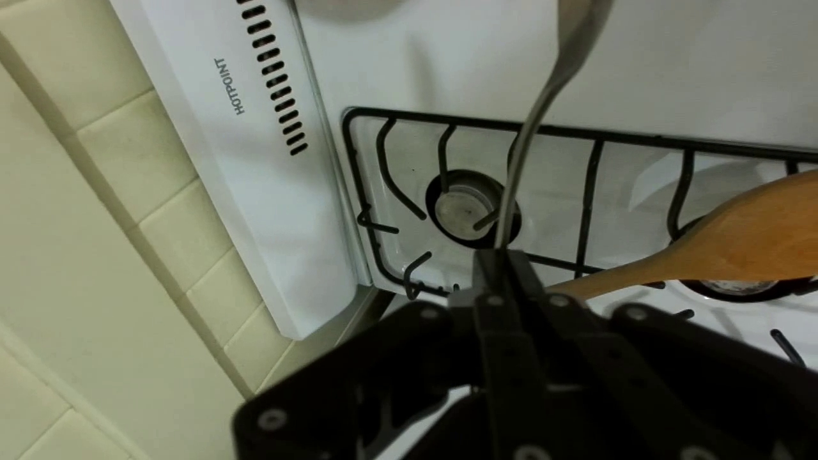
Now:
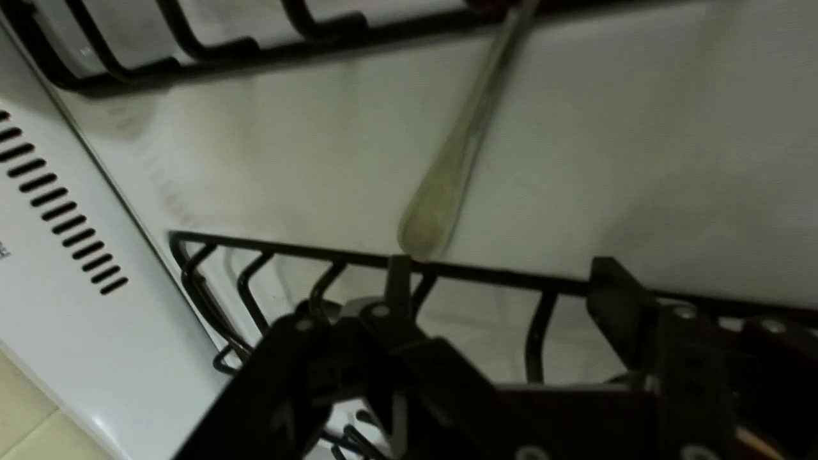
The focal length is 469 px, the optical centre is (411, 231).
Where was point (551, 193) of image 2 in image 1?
[720, 78]
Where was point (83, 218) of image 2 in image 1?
[289, 89]
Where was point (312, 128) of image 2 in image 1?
[554, 27]
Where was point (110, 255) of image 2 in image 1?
[300, 123]
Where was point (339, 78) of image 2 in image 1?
out of view
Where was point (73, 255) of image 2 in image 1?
[279, 119]
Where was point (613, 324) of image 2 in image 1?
on the gripper
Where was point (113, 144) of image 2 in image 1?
[333, 29]
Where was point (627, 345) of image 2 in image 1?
on the gripper
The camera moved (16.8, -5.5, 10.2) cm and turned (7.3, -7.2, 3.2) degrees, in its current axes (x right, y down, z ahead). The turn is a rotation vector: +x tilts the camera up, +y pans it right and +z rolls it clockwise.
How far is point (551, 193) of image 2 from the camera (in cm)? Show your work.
Match in image 1: (720, 78)
Lens distortion: small
Corrected for the turn = (720, 78) rotated by (-7.3, 7.2, -3.2) degrees = (790, 111)
Shift in x = 790 - 551 = 239 px
Pixels from centre = 790 - 411 = 379 px
Depth = (focal length * move right - pixels from centre * move ahead) / shift = (469 * 16.8 - 379 * 10.2) / 239 = (7879.2 - 3865.8) / 239 = 4013.4 / 239 = 16.8 cm
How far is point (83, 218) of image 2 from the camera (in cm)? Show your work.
Match in image 1: (289, 89)
Lens distortion: small
Corrected for the turn = (289, 89) rotated by (-7.3, 7.2, -3.2) degrees = (347, 160)
Shift in x = 347 - 83 = 264 px
Pixels from centre = 347 - 411 = -64 px
Depth = (focal length * move right - pixels from centre * move ahead) / shift = (469 * 16.8 - (-64) * 10.2) / 264 = (7879.2 - (-652.8)) / 264 = 8532 / 264 = 32.3 cm
